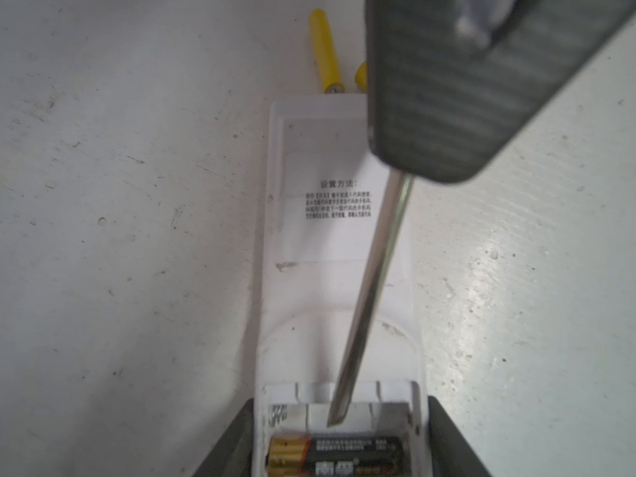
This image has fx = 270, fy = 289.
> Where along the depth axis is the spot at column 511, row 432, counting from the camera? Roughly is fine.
It's roughly 9cm from the lens.
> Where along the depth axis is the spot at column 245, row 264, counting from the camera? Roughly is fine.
It's roughly 11cm from the lens.
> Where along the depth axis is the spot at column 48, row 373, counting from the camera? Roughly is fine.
It's roughly 10cm from the lens.
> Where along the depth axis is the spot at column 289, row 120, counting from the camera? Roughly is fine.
It's roughly 12cm from the lens.
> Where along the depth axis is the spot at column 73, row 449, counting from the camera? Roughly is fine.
It's roughly 10cm from the lens.
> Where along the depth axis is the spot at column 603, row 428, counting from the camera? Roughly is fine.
It's roughly 9cm from the lens.
